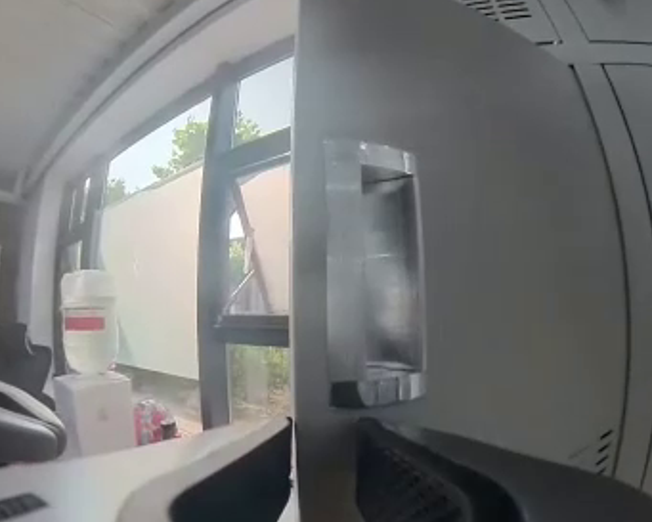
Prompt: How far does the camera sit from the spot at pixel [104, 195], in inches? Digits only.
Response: 88.6

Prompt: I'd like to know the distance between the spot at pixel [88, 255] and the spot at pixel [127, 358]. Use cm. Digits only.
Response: 109.5

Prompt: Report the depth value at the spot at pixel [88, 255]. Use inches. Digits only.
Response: 86.5

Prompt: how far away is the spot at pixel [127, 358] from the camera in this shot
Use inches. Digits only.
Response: 71.5

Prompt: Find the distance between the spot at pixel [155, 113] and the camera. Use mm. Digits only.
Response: 1913

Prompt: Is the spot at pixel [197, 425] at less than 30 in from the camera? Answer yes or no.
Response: No

